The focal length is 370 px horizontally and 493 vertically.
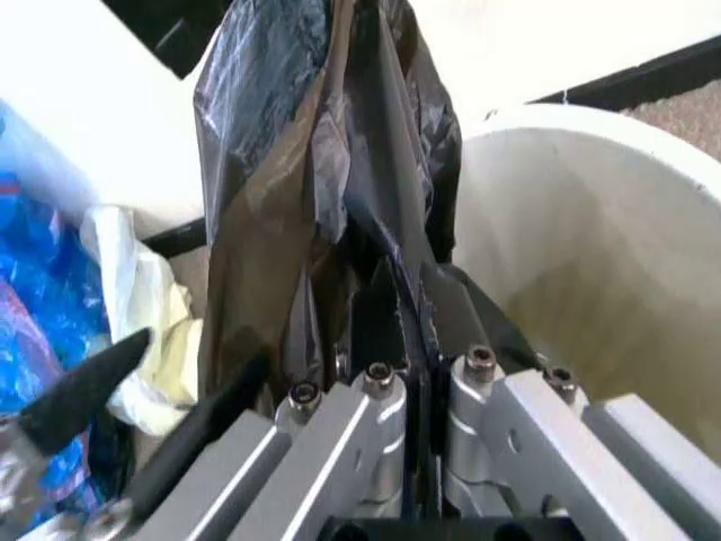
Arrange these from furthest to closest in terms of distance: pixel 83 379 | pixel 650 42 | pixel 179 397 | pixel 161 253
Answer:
pixel 161 253 → pixel 179 397 → pixel 650 42 → pixel 83 379

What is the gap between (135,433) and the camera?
1.910 ft

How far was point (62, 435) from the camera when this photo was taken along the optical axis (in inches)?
7.08

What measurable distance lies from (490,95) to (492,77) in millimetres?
23

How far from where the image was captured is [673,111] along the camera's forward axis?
43.1 cm

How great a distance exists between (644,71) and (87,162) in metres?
0.733

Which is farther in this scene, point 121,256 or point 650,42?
point 121,256

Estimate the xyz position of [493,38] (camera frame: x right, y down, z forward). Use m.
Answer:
(0.150, -0.191, 0.393)

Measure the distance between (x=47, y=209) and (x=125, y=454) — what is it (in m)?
0.305

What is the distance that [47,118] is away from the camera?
464 mm

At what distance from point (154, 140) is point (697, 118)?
0.675 m

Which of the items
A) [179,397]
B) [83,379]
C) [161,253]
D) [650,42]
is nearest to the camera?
[83,379]

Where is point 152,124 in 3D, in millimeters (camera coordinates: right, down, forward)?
(-264, -146, 473)

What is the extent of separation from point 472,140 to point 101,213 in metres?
0.587

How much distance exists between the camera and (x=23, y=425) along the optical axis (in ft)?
0.555

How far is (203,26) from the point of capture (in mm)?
300

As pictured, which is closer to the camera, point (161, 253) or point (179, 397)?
point (179, 397)

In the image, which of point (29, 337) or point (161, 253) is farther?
point (161, 253)

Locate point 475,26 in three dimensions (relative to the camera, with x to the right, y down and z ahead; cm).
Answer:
(12.7, -19.6, 38.3)

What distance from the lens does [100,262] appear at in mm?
559

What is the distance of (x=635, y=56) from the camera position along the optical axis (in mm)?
410

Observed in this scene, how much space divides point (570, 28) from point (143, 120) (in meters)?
0.511

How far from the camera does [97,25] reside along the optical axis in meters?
0.373
